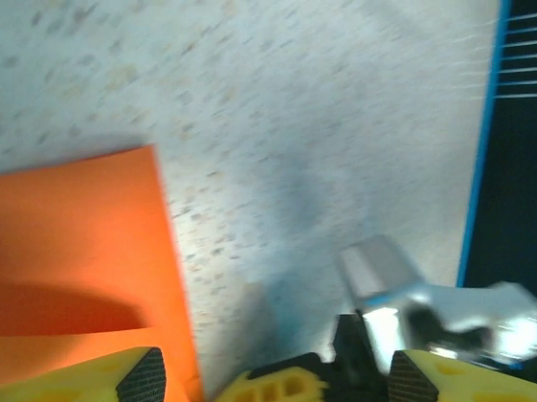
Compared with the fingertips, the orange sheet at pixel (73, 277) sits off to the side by 6.5 centimetres left.
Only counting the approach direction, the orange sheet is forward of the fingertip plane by 3.0 centimetres.
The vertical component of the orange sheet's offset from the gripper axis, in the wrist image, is 0.5 centimetres up.
